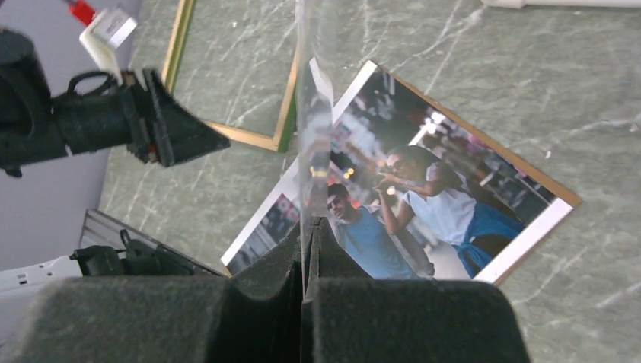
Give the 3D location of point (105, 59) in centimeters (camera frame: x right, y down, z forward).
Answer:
(-21.2, -12.0, 32.6)

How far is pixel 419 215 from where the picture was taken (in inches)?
15.88

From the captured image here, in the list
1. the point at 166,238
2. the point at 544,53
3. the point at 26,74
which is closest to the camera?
the point at 26,74

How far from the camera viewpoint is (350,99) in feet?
1.520

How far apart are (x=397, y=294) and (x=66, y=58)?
893 millimetres

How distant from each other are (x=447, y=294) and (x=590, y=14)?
446 mm

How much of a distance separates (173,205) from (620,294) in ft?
2.183

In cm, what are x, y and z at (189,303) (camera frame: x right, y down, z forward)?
(-1.3, 1.2, 3.3)

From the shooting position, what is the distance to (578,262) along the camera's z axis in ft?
1.065

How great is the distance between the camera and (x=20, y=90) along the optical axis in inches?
10.63

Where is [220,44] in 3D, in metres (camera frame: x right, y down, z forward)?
(-0.186, -0.255, 0.615)

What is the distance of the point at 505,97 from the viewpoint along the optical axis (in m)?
0.369

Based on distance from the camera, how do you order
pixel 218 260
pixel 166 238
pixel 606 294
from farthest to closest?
1. pixel 166 238
2. pixel 218 260
3. pixel 606 294

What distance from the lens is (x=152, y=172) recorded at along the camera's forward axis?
0.687 meters

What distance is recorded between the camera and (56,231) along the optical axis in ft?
2.464

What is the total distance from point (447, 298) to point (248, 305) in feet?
0.082

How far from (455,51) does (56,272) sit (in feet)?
2.082

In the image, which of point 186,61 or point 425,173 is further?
point 186,61

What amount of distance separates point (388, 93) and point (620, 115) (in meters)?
0.243

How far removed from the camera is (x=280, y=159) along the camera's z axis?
0.522 metres

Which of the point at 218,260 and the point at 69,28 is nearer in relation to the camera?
the point at 218,260

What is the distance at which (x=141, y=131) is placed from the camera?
34.7 centimetres
